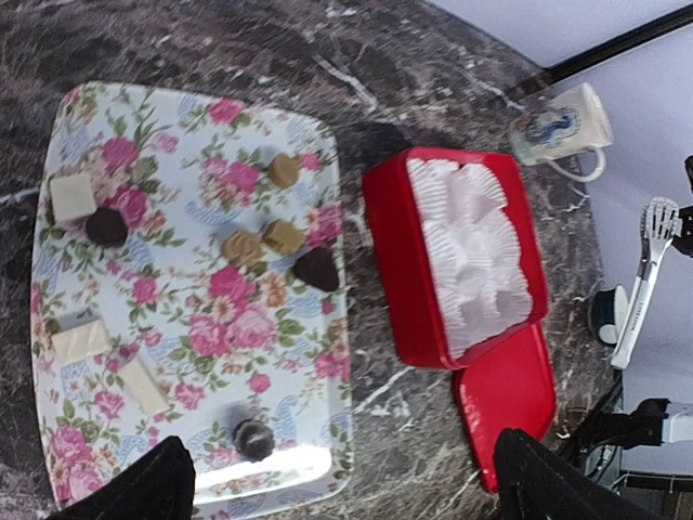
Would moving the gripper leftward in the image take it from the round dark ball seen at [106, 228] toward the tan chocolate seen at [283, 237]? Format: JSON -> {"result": "no"}
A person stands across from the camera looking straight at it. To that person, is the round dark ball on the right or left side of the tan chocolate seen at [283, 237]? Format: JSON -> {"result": "right"}
